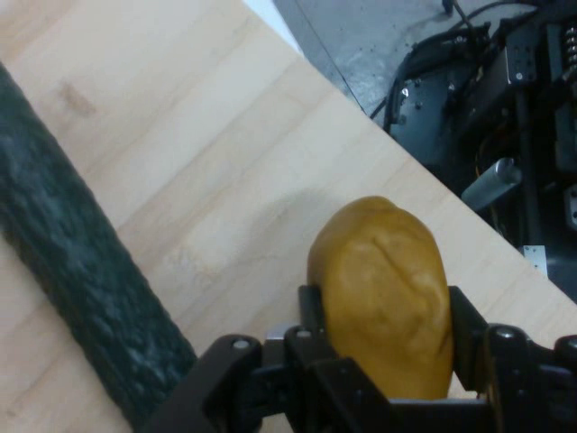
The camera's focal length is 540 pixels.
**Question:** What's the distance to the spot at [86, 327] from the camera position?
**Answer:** 20.9 cm

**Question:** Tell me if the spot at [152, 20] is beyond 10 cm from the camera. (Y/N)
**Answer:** Y

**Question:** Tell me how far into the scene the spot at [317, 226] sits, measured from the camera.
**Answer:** 25.4 cm

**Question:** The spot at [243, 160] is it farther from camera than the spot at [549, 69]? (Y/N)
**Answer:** N

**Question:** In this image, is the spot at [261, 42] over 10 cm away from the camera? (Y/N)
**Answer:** Y

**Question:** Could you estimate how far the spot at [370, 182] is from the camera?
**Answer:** 25.9 cm

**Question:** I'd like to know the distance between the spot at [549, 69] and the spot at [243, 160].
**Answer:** 40.7 cm

